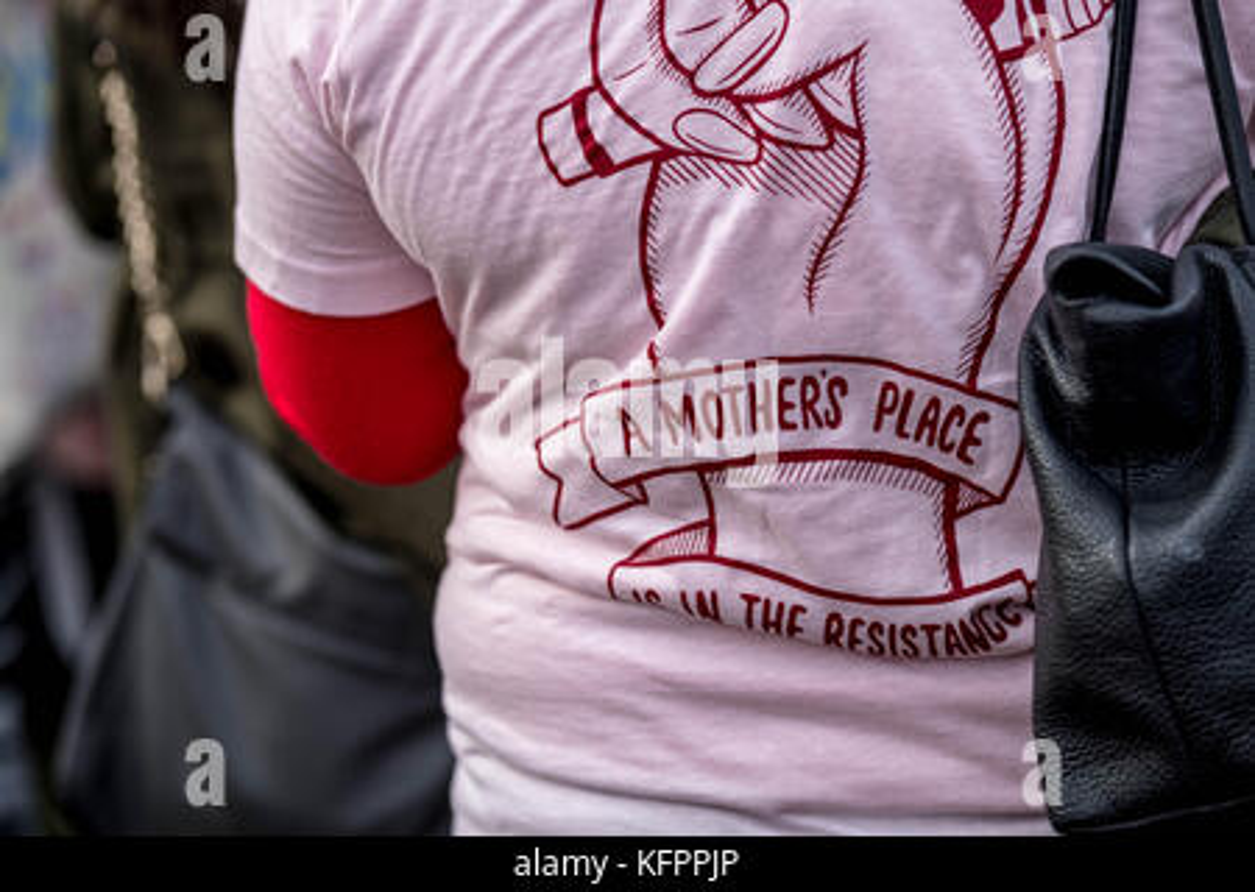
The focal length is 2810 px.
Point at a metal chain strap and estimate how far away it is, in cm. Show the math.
Location: (140, 235)
Edges: (107, 43), (165, 397)
Apparent size = sqrt((165 - 107)^2 + (397 - 43)^2) = 359 px
Physical size ≈ 24.0 cm
Depth = focal length * physical size / apparent size = 2810 * 24.0 / 359 = 187.9 cm
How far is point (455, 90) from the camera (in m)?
1.206
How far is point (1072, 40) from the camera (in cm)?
117.4
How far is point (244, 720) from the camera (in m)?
1.791
